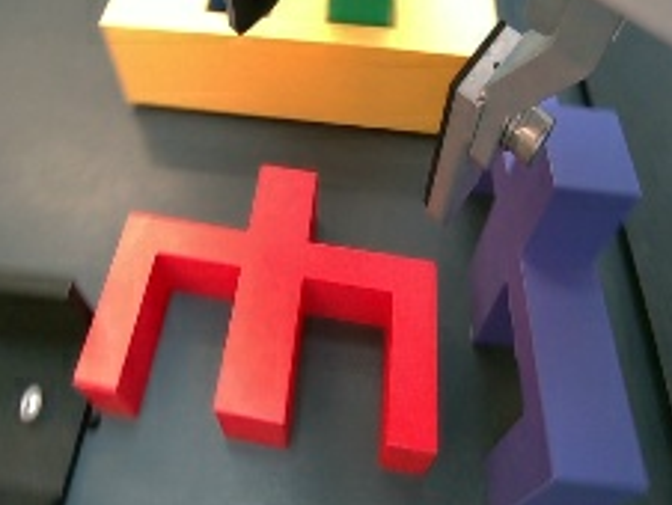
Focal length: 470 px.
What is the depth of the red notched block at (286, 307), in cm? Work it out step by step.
Real span ~ 15.3 cm
Edge pixels: (111, 272), (435, 338)
Span in pixels = sqrt((435 - 111)**2 + (338 - 272)**2) = 331 px
Depth = focal length * real span / span in pixels = 470 * 15.3 / 331 = 21.7 cm
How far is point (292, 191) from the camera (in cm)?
24.4
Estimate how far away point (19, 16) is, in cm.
35.7
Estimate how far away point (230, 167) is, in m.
0.29
